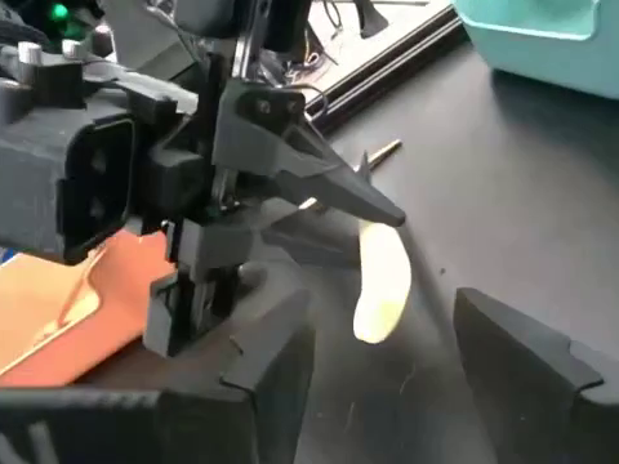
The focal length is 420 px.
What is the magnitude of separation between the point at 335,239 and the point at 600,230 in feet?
0.451

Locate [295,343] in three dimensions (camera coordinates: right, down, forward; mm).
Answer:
(-2, 21, 80)

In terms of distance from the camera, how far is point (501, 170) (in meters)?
0.270

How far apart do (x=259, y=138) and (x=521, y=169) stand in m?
0.185

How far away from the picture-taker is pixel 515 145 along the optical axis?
28.0 centimetres

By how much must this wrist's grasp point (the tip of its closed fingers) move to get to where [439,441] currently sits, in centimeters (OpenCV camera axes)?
(3.5, 7.2, 6.7)

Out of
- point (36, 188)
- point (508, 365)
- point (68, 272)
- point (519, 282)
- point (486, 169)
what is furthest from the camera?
point (68, 272)

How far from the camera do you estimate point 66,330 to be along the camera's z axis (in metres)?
0.330

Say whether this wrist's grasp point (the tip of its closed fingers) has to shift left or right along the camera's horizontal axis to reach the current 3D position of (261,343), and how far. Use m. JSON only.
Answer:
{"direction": "left", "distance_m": 0.029}

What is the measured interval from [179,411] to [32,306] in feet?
1.598

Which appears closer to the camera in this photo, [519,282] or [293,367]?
[293,367]

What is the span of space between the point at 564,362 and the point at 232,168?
134 mm

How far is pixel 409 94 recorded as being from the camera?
16.50 inches

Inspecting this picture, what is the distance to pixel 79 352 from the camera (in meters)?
0.345

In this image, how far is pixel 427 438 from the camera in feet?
0.584

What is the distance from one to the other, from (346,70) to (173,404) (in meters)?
0.522

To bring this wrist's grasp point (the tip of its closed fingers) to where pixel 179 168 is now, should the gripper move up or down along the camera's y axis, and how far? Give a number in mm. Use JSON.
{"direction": "up", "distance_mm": 45}

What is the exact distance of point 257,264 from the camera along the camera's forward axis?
1.160ft

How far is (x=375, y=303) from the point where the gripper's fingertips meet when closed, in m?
0.026

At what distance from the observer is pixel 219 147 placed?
0.163m

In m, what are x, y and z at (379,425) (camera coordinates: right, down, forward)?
(0.034, 0.092, 0.195)

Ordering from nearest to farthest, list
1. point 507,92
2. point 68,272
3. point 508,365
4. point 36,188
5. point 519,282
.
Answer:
point 508,365
point 36,188
point 519,282
point 507,92
point 68,272

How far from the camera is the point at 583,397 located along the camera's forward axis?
0.176ft

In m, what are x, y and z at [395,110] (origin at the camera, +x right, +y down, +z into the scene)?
(0.087, -0.122, 0.412)

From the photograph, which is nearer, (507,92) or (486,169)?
(486,169)

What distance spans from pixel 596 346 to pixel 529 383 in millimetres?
130

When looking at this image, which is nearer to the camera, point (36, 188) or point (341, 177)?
point (36, 188)
